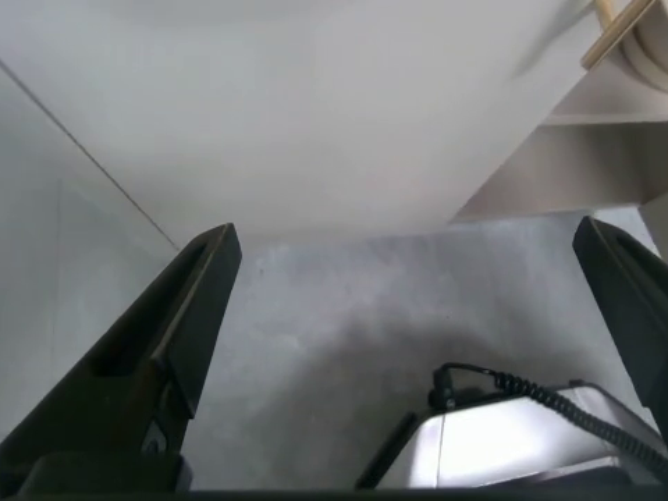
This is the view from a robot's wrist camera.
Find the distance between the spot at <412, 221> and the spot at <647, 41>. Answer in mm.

344

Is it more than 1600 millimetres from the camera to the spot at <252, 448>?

No.

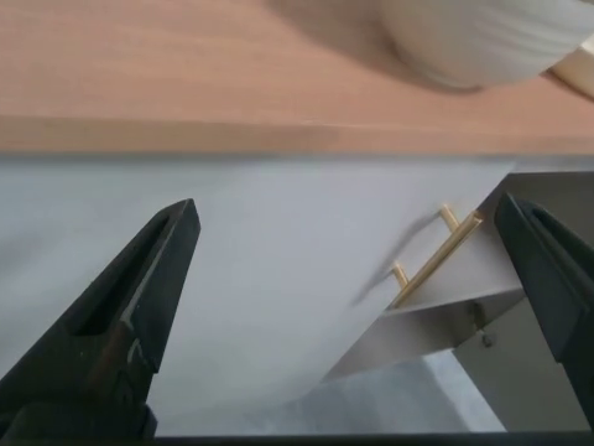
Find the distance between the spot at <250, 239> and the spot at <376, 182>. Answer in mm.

88

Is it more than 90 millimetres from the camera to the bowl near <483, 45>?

Yes.

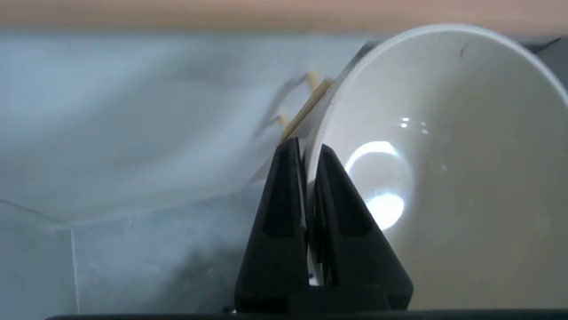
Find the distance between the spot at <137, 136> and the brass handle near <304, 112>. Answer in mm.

172

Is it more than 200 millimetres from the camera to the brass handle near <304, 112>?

Yes.

